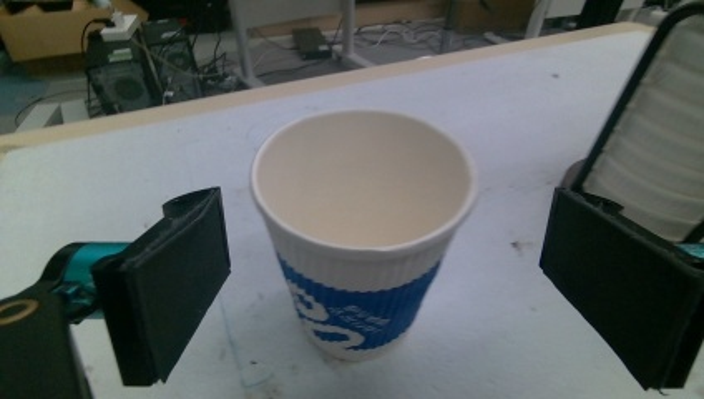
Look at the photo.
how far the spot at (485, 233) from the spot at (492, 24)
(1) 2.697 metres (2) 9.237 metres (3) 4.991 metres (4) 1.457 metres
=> (1)
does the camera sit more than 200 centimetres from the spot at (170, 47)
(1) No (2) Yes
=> (1)
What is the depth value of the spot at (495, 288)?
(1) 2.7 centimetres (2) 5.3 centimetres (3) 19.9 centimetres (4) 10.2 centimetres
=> (3)
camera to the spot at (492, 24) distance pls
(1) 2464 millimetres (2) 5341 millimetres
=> (1)
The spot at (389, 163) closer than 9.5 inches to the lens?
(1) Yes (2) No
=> (1)
